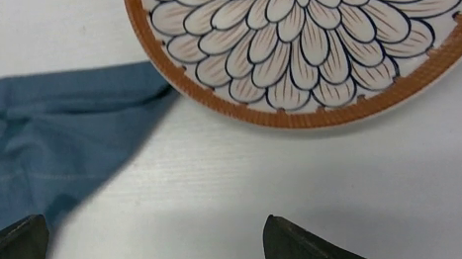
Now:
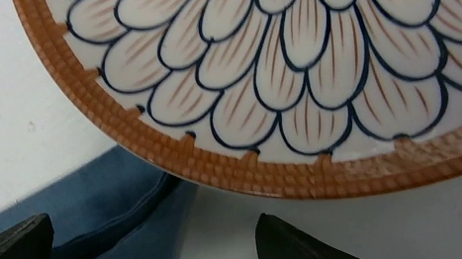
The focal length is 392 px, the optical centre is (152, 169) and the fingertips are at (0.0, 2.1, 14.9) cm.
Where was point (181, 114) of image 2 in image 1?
[184, 56]
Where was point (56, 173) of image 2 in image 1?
[88, 65]
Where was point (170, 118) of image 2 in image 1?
[178, 55]
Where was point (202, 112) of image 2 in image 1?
[194, 60]
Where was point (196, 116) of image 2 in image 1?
[191, 60]
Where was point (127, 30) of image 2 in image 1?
out of view
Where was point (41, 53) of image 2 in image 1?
out of view
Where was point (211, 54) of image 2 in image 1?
[211, 34]
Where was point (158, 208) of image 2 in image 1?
[149, 103]
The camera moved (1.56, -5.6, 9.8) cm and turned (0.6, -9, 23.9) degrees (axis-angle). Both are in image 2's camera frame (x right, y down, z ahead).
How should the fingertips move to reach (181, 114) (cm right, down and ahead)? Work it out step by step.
Same point in image 1: (184, 56)
Lens distortion: small
Corrected for the turn = (184, 56) rotated by (-0.6, 9, -23.9) degrees = (196, 43)
Disparity in y = 43 - 114 = -71 px
Pixels from centre = 43 - 169 = -126 px
Depth = (focal length * move down - pixels from centre * move ahead) / disparity = (392 * (-5.6) - (-126) * 9.8) / (-71) = (-2195.2 - (-1234.8)) / (-71) = -960.4 / (-71) = 13.5 cm
Right of the camera = (x - centre x) * depth / focal length = (181 - 152) * 13.5 / 392 = 1.0 cm
Down from the camera = (y - centre y) * depth / focal length = (114 - 169) * 13.5 / 392 = -1.9 cm
From the fingertips = (right, down, depth) - fingertips = (1.0, -1.9, 13.5) - (0.0, 2.1, 14.9) = (1.0, -4.0, -1.4) cm
Would closing now pinch that exact spot? no
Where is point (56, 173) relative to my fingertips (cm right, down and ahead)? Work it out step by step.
Same point in image 1: (88, 65)
Lens distortion: small
Corrected for the turn = (88, 65) rotated by (-0.6, 9, -23.9) degrees = (114, 93)
Disparity in y = 93 - 173 = -80 px
Pixels from centre = 93 - 169 = -76 px
Depth = (focal length * move down - pixels from centre * move ahead) / disparity = (392 * (-5.6) - (-76) * 9.8) / (-80) = (-2195.2 - (-744.8)) / (-80) = -1450.4 / (-80) = 18.1 cm
Right of the camera = (x - centre x) * depth / focal length = (56 - 152) * 18.1 / 392 = -4.4 cm
Down from the camera = (y - centre y) * depth / focal length = (173 - 169) * 18.1 / 392 = 0.2 cm
From the fingertips = (right, down, depth) - fingertips = (-4.4, 0.2, 18.1) - (0.0, 2.1, 14.9) = (-4.4, -1.9, 3.2) cm
Would closing now pinch that exact spot? no
